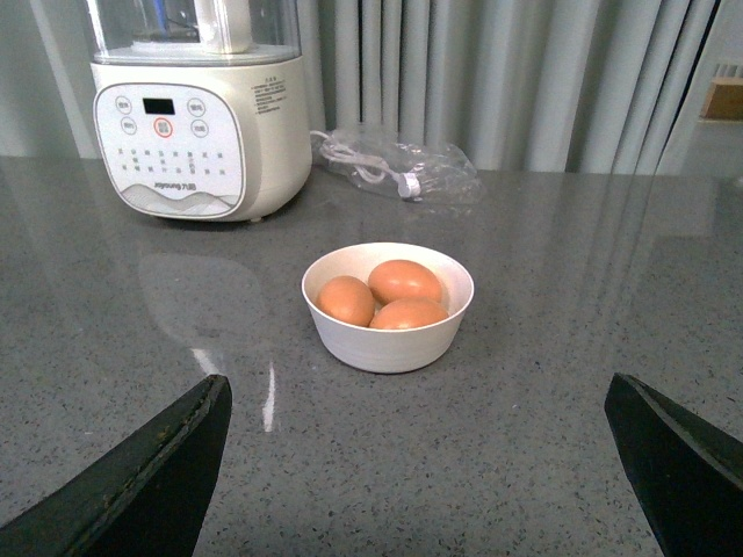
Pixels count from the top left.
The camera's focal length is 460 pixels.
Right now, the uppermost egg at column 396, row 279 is 244 mm from the gripper tips.
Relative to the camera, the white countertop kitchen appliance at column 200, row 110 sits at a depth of 425 mm.
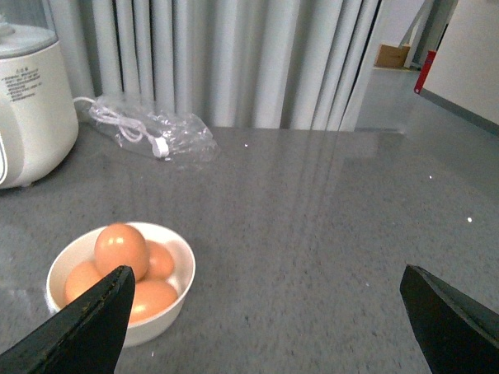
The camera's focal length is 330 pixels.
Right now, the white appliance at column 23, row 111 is 392 mm from the gripper tips.
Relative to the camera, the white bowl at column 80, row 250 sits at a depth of 295 mm.
